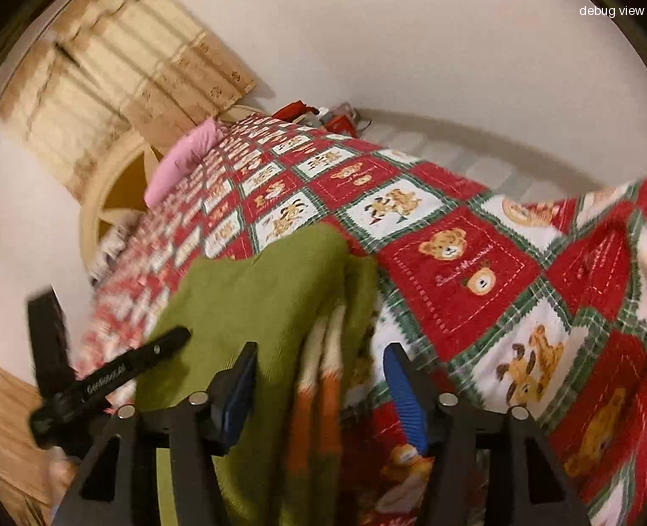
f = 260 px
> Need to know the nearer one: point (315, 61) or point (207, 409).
point (207, 409)
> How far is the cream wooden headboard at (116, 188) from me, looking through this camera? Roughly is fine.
135 cm
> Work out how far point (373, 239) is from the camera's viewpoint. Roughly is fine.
23 cm
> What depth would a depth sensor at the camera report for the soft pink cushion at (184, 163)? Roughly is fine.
110 cm
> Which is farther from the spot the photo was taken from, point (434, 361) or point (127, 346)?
point (127, 346)
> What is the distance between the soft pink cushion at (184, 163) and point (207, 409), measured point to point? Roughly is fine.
135 cm
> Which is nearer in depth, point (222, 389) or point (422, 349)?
point (222, 389)
